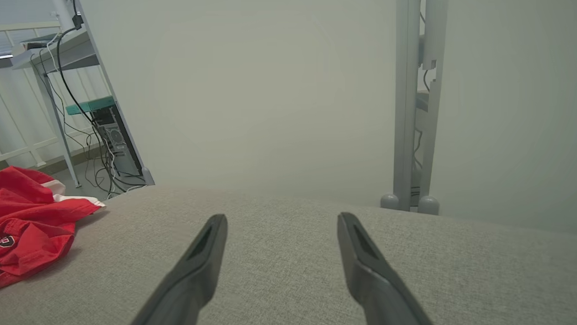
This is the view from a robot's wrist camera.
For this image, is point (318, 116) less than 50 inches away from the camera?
Yes

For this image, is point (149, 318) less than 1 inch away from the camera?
No

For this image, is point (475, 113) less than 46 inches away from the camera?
Yes

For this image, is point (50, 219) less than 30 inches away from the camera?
Yes

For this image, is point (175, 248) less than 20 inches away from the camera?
Yes

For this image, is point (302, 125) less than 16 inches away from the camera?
No

